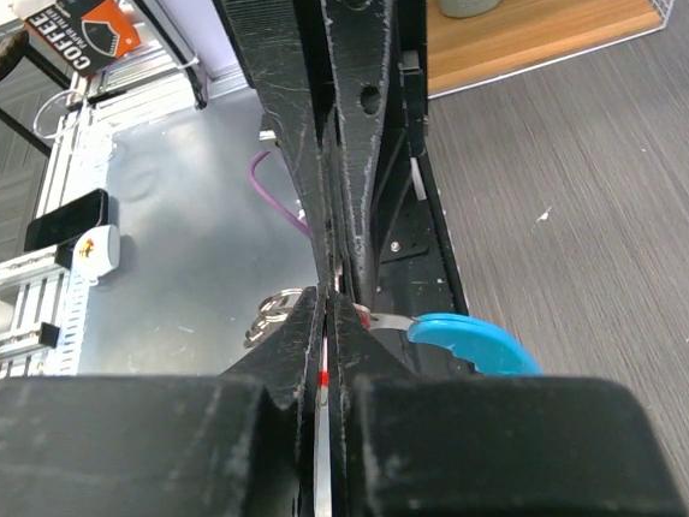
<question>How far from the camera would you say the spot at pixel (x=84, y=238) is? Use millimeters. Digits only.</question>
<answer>627</answer>
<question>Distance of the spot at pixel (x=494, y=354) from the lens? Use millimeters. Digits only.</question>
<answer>185</answer>
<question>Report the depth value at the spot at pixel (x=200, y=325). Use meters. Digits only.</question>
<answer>0.553</answer>
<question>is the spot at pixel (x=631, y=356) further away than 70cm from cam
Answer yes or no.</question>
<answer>no</answer>
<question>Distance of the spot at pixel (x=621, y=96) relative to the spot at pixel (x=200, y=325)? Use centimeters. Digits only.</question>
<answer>55.0</answer>
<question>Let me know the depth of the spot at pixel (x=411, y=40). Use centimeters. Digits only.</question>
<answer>17.9</answer>
